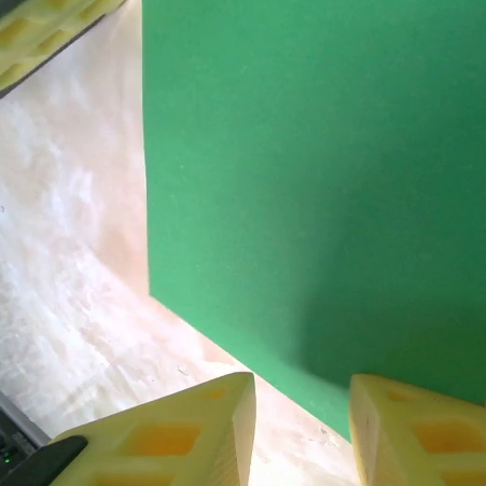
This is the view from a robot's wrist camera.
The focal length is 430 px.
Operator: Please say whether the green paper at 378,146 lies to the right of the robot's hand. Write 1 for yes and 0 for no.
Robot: 1
